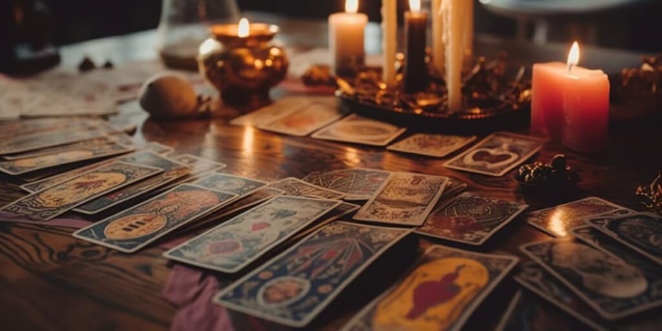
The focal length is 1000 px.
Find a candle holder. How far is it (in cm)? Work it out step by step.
Pixel: (432, 102)
Edge pixels: (340, 98), (529, 97)
Size in the image = √((529 - 340)² + (98 - 97)²) = 189 px
Real size ≈ 23.4 cm
Distance from the camera = focal length × real size / size in the image = 1000 × 23.4 / 189 = 123.8 cm
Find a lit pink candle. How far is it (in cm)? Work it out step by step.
Pixel: (571, 103)
Edge pixels: (552, 62), (590, 150)
Size in the image = √((590 - 552)² + (150 - 62)²) = 96 px
Real size ≈ 10.6 cm
Distance from the camera = focal length × real size / size in the image = 1000 × 10.6 / 96 = 110.4 cm
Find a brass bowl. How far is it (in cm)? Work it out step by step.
Pixel: (243, 63)
Edge pixels: (200, 48), (284, 78)
Size in the image = √((284 - 200)² + (78 - 48)²) = 89 px
Real size ≈ 12.0 cm
Distance from the camera = focal length × real size / size in the image = 1000 × 12.0 / 89 = 134.8 cm
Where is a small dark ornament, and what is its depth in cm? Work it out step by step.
Pixel: (547, 174)
Edge pixels: (512, 176), (578, 173)
Size in the image = √((578 - 512)² + (176 - 173)²) = 66 px
Real size ≈ 6.6 cm
Distance from the camera = focal length × real size / size in the image = 1000 × 6.6 / 66 = 100.0 cm
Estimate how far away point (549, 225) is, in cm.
92.9
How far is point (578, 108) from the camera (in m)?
1.082
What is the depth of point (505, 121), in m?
1.191
